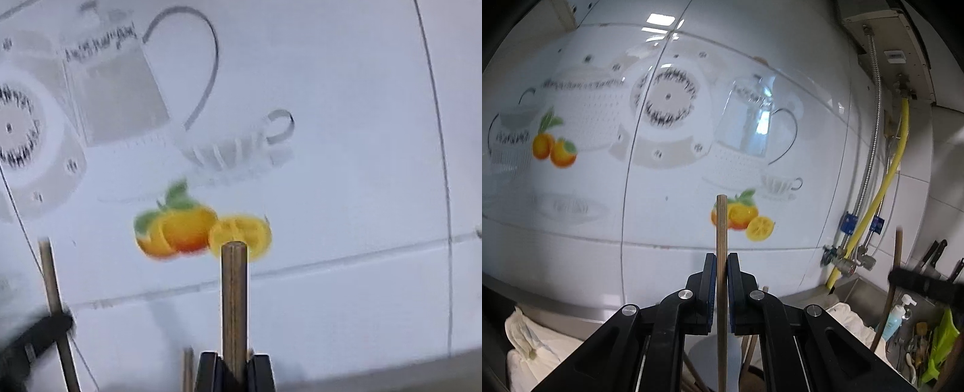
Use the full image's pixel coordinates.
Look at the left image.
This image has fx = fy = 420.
* **farther from camera (pixel column 421, row 307 vs pixel column 449, row 133):** pixel column 421, row 307
* **the white tiled wall at column 331, row 58 depth value:** 25 cm
* **pixel column 338, row 215 camera distance:** 28 cm
